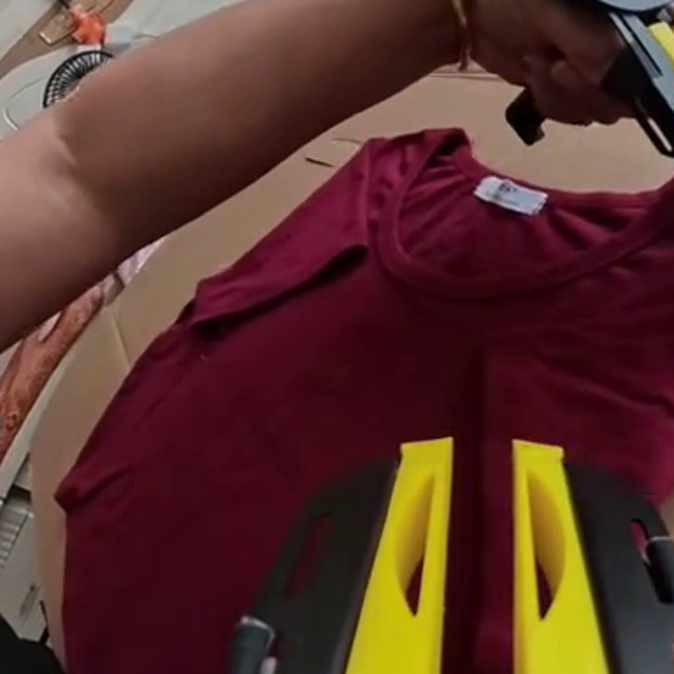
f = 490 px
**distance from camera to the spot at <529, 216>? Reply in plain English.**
Maybe 438 millimeters.

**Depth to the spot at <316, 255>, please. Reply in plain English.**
Close to 606 millimeters.

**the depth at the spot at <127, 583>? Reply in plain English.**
Close to 511 millimeters.

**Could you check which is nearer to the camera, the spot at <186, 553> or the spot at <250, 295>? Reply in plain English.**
The spot at <186, 553> is closer.

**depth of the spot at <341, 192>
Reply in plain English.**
670 millimeters.

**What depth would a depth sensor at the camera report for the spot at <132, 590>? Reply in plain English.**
Depth: 499 millimeters.

